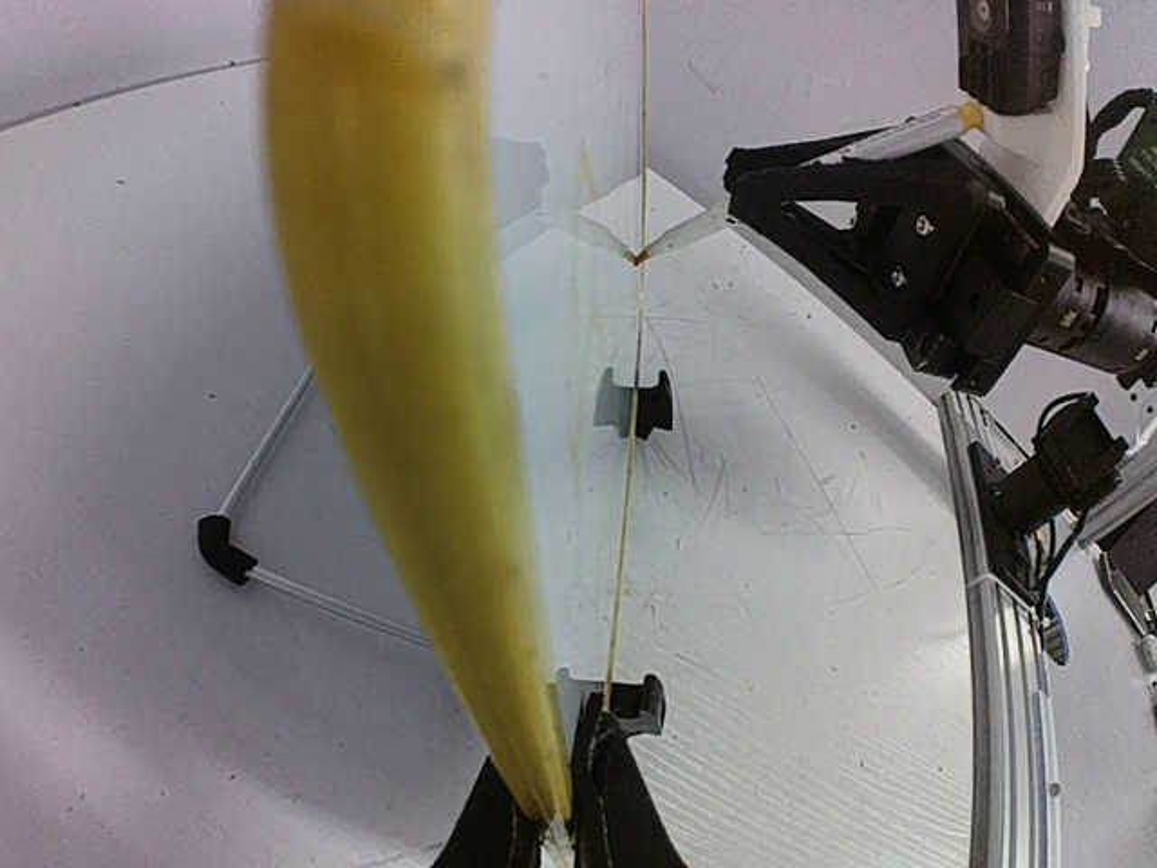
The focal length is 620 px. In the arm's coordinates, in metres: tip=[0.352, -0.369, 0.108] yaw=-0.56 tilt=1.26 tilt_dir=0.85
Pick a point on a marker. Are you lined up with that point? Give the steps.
Marker: pixel (946, 125)
Spot straight below the gripper: (411, 806)
Offset right in the image ≈ 0.082 m
Offset up in the image ≈ 0.147 m
Image right, in the arm's axes = (cos(yaw), sin(yaw)) = (cos(-0.56), sin(-0.56)) = (0.847, -0.531)
Image up, in the arm's axes = (-sin(yaw), cos(yaw)) = (0.531, 0.847)
Move = offset right * image right + offset up * image up = 0.082 * (0.847, -0.531) + 0.147 * (0.531, 0.847) = (0.148, 0.081) m
Target = tip + move = (0.352, -0.369) + (0.148, 0.081) = (0.500, -0.288) m
Length of the move = sqrt(0.148^2 + 0.081^2) = 0.169 m
Lined up (within 0.02 m)? 0.169 >= 0.02, so no
